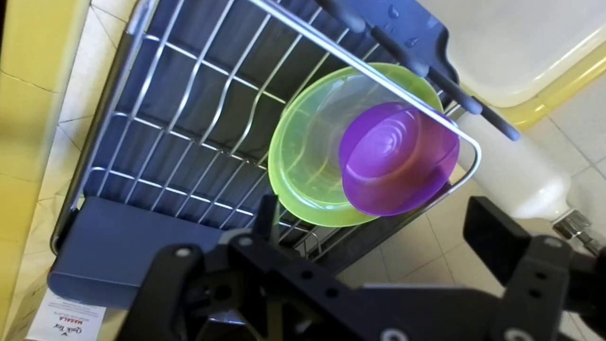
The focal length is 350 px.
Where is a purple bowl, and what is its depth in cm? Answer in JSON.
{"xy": [397, 161], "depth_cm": 38.1}
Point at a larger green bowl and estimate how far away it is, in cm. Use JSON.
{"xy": [308, 147], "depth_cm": 35.7}
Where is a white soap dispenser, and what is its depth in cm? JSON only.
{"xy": [525, 174], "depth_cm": 36.9}
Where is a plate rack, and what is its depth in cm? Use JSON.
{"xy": [161, 99], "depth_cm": 32.8}
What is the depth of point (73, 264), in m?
0.33
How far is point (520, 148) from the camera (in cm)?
38.3
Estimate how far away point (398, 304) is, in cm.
8.9
